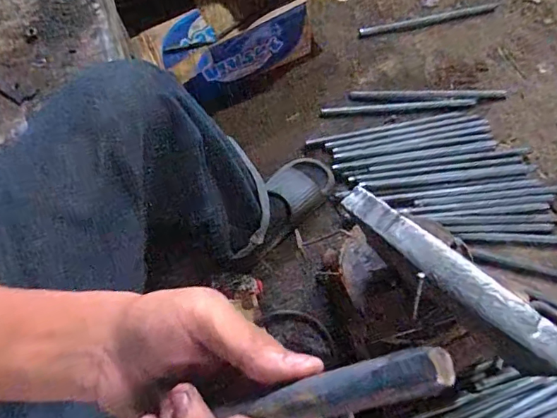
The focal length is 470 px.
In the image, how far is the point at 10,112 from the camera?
60.2 centimetres

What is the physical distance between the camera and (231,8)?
1.08 metres

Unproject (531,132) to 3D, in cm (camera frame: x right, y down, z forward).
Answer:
(52.7, -16.0, 98.0)

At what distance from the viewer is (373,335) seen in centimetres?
69.3

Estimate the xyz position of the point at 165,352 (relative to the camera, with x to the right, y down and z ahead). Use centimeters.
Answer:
(-5.2, 6.6, 21.4)

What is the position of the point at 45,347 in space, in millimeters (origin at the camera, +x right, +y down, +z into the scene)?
(-127, 75, 251)

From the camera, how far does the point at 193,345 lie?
209 millimetres

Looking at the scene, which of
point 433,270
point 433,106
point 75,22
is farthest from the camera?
point 433,106

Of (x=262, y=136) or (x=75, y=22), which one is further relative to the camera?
(x=262, y=136)

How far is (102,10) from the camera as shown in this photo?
65.0cm

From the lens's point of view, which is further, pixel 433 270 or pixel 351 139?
pixel 351 139

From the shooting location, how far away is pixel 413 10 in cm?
110.5

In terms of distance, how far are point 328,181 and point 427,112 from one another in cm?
28.3

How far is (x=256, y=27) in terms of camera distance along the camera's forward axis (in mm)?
901

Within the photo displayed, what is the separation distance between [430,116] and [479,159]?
13.7 centimetres

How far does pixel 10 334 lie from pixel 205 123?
13.72 inches

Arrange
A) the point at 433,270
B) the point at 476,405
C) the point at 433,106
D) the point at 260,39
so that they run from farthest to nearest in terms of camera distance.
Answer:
the point at 433,106 → the point at 260,39 → the point at 476,405 → the point at 433,270

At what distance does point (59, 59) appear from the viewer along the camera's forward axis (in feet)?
2.06

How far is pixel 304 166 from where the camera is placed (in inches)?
36.92

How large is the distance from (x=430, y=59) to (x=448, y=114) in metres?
0.15

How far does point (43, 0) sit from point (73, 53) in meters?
0.10

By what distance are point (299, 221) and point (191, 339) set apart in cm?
69.4

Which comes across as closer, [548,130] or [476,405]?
[476,405]
